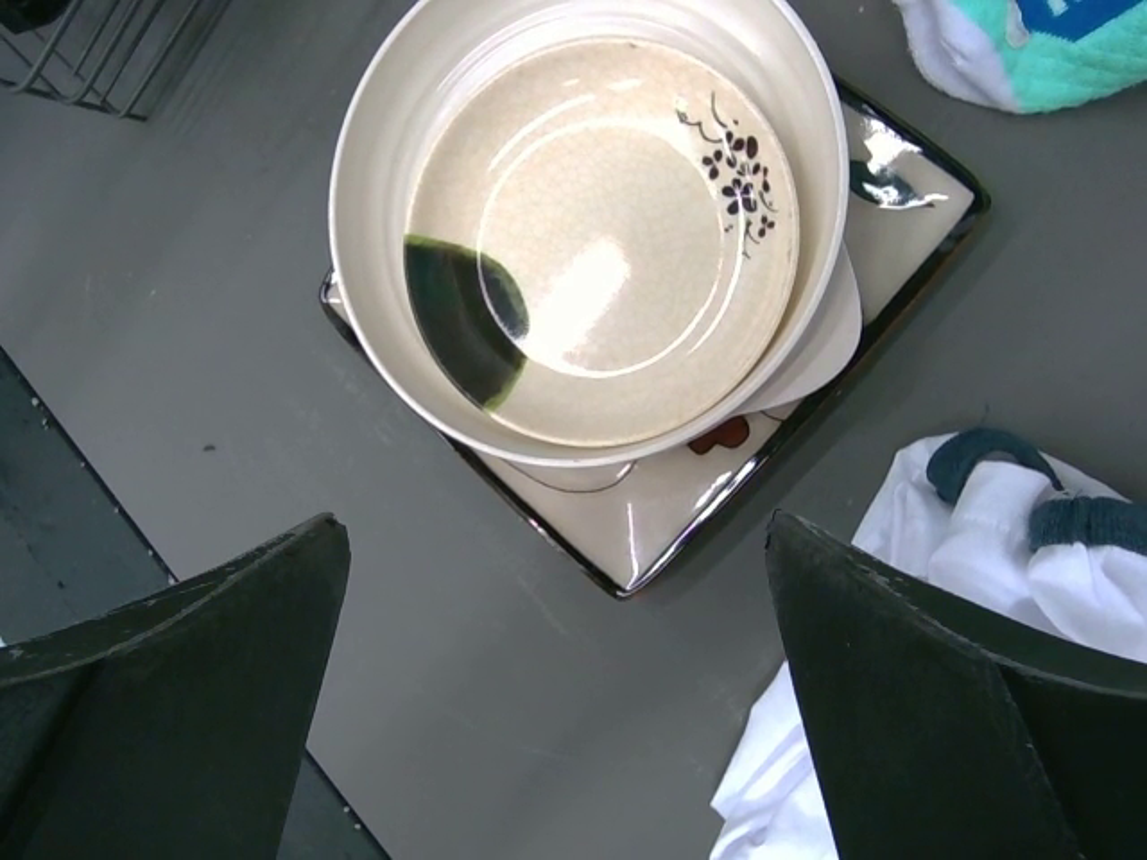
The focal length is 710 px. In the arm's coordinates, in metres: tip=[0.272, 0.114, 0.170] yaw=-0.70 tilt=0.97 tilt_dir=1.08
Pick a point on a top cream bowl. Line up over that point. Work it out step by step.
Top cream bowl: pixel (448, 45)
Spot straight below the gripper: (661, 509)
Gap right in the image ≈ -0.077 m
Gap up in the image ≈ 0.183 m
Image right, in the arm's axes = (cos(yaw), sin(yaw)) = (cos(-0.70), sin(-0.70)) = (0.765, -0.644)
Image up, in the arm's axes = (-sin(yaw), cos(yaw)) = (0.644, 0.765)
Move = gap right · image right + gap up · image up = -0.077 · (0.765, -0.644) + 0.183 · (0.644, 0.765) = (0.059, 0.190) m
Target = tip + move = (0.272, 0.114) + (0.059, 0.190) = (0.331, 0.304) m
Length of the move = √(0.059² + 0.190²) = 0.199 m
Already lined up (within 0.02 m)? 0.199 ≥ 0.02, so no
